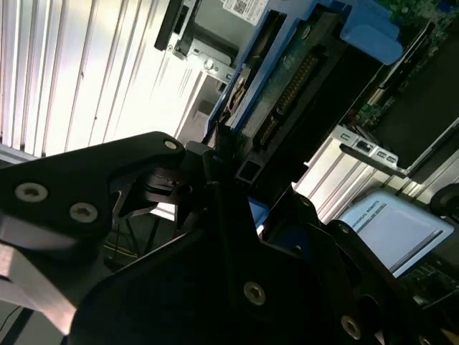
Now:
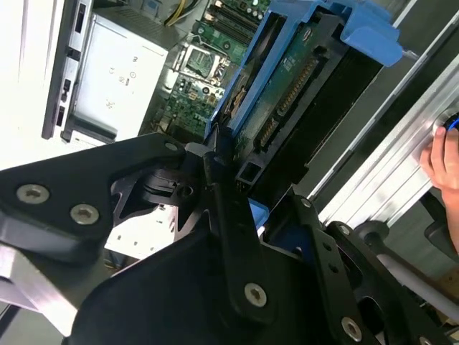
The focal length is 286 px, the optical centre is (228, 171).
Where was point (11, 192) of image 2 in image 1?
on the gripper
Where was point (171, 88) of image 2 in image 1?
hidden
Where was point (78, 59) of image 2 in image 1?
out of view
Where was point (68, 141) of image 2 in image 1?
[184, 54]
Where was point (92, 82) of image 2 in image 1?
out of view
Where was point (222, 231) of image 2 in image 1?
on the gripper
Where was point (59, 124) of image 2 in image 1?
[178, 31]
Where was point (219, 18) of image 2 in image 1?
out of view
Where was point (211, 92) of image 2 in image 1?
hidden
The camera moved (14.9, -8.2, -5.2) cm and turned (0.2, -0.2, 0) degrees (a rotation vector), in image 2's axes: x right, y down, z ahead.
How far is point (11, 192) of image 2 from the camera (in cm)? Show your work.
Same point in image 1: it moves with the camera, so can't triangulate
Estimated depth ≈ 6.3 cm
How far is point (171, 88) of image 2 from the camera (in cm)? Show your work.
Same point in image 1: hidden, so can't triangulate
Estimated depth ≈ 45.5 cm
